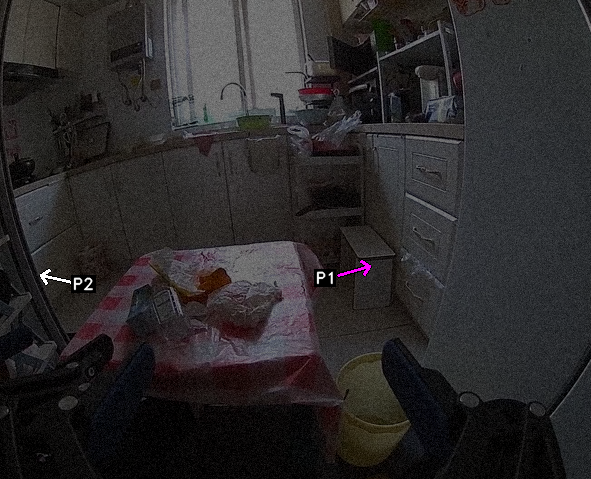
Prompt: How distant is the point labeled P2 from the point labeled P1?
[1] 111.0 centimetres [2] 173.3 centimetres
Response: [2]

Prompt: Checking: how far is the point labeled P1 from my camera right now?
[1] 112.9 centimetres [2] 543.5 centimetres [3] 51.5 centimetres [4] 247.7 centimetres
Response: [1]

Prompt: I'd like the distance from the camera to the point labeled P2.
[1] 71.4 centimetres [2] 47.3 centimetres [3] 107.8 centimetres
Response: [3]

